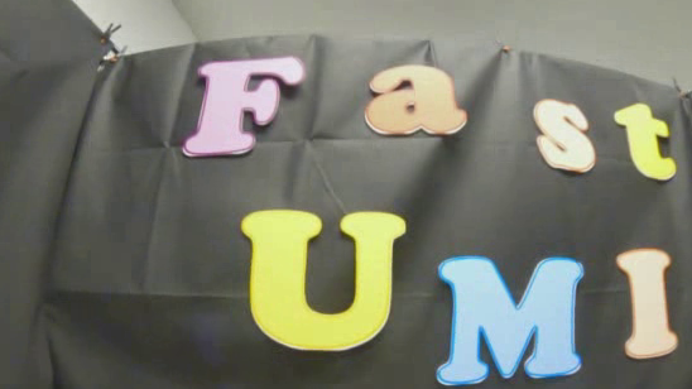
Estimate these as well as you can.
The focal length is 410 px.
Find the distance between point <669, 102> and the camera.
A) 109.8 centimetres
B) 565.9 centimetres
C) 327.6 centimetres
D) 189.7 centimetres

A) 109.8 centimetres

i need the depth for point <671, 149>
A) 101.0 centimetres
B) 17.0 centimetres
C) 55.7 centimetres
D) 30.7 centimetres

A) 101.0 centimetres

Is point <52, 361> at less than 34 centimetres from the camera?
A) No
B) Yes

A) No

